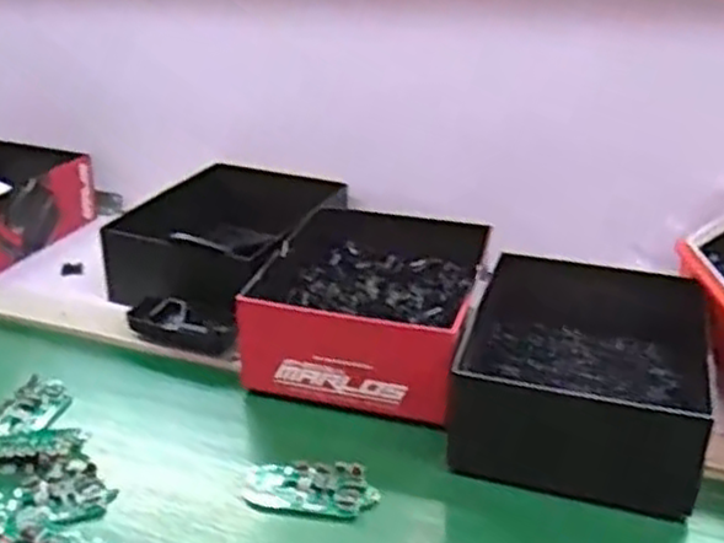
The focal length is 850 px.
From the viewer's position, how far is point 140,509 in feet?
2.05

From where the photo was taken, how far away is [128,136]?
1.41 meters

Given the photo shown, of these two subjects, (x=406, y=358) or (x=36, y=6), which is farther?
(x=36, y=6)

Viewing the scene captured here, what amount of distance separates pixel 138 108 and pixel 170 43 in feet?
0.40

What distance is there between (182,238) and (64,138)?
67.8cm

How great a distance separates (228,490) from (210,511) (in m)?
0.02

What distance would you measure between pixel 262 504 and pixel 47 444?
18.7cm

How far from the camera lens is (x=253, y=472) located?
2.152 feet

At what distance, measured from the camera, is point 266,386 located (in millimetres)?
741

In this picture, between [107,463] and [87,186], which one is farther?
[87,186]

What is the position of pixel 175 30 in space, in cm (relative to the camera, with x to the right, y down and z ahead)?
(-29.7, -38.4, 134.3)

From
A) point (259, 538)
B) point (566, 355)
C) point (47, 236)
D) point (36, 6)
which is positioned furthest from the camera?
point (36, 6)

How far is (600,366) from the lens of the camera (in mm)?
777

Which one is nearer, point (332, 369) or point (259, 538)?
point (259, 538)

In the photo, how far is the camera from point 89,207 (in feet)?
3.58

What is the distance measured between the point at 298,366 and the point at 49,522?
0.23 meters

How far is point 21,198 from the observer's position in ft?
3.23

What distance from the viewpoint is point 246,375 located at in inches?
29.14

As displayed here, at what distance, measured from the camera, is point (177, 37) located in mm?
1350

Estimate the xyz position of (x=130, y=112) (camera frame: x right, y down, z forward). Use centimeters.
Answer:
(-38.2, -26.3, 139.4)

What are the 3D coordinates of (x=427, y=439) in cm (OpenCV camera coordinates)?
(6.0, 15.5, 78.9)

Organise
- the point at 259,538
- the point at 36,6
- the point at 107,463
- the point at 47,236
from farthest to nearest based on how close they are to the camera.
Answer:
the point at 36,6, the point at 47,236, the point at 107,463, the point at 259,538

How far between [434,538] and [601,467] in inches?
5.20
